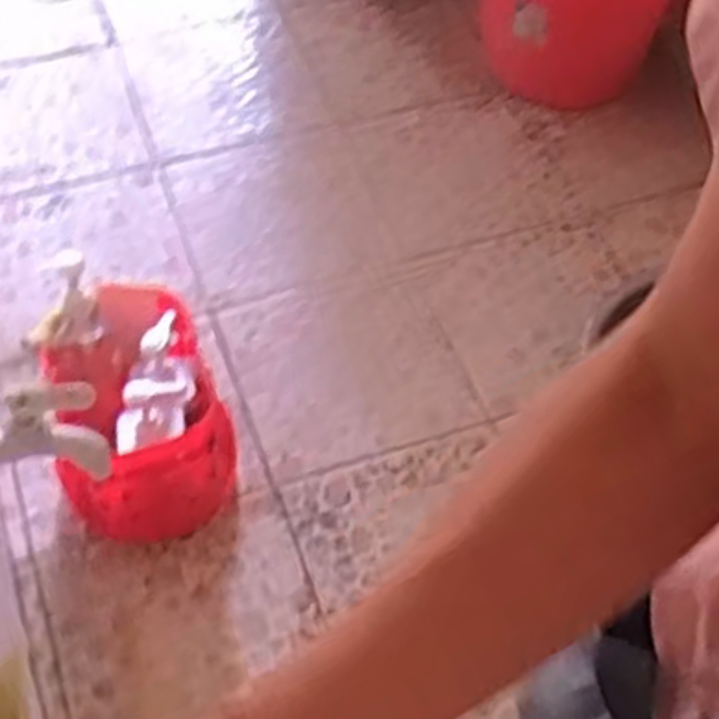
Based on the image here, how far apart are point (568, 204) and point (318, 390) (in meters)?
0.493

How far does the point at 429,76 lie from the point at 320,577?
89.2cm

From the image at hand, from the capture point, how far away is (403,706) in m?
0.408

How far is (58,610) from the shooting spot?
1.374 m

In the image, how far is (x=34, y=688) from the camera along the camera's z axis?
4.332ft

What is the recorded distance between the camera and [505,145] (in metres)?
1.802

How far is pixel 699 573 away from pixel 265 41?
1.587 meters

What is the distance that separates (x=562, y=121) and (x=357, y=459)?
2.247 ft

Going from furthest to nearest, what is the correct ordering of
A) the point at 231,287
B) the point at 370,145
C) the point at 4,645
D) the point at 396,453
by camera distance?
the point at 370,145 > the point at 231,287 > the point at 396,453 > the point at 4,645

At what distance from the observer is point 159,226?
1.683m

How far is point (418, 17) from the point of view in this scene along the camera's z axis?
1951mm

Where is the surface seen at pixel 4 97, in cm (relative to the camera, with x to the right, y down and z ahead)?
(-54.5, -40.4, 181.5)

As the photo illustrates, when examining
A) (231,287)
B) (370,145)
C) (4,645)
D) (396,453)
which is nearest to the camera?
(4,645)

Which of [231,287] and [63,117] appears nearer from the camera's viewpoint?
[231,287]

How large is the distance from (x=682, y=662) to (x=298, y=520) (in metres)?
0.993

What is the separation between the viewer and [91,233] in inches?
65.71

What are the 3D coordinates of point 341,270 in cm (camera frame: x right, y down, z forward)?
(-2.6, -12.6, 165.1)

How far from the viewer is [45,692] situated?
1.318 metres

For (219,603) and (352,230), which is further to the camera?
(352,230)

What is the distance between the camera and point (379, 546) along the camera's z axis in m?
1.414

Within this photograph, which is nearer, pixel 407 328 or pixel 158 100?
pixel 407 328

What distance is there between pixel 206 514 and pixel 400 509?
237 millimetres

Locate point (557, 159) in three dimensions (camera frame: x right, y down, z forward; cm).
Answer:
(30.5, -30.8, 177.3)
